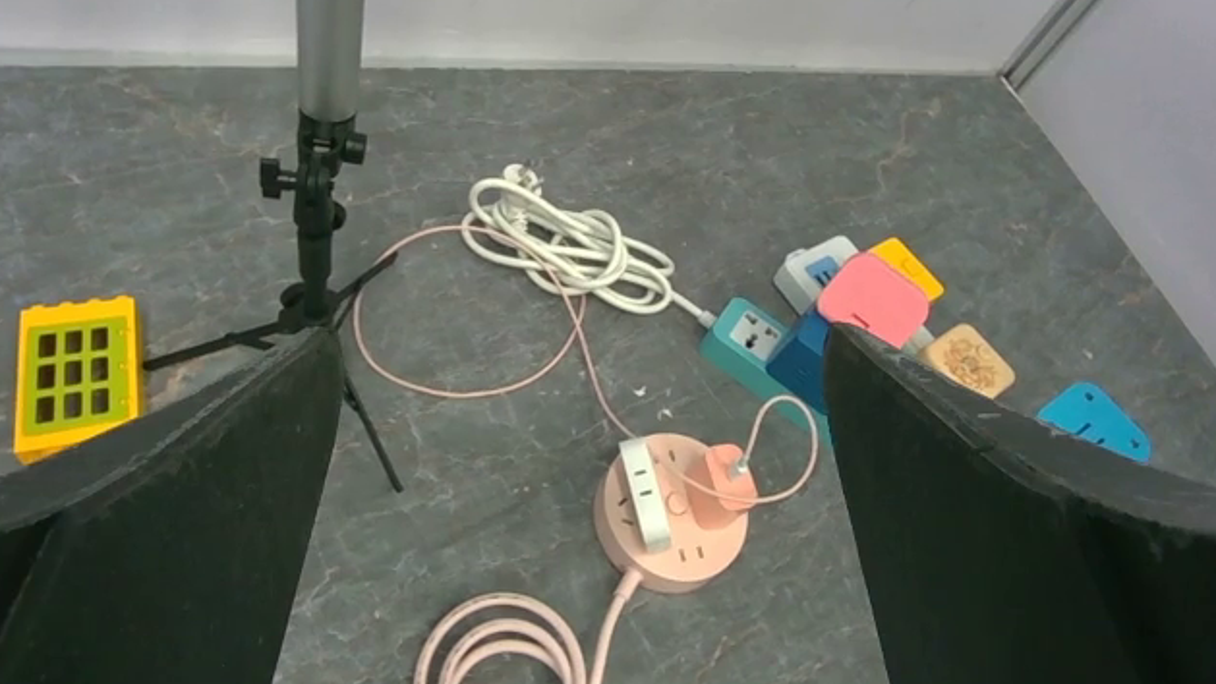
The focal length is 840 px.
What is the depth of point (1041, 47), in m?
1.011
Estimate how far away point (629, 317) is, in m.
0.671
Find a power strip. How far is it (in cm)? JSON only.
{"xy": [743, 335], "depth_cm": 65.0}
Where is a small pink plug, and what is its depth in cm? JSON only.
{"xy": [722, 474], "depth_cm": 53.0}
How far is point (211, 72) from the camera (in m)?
0.715
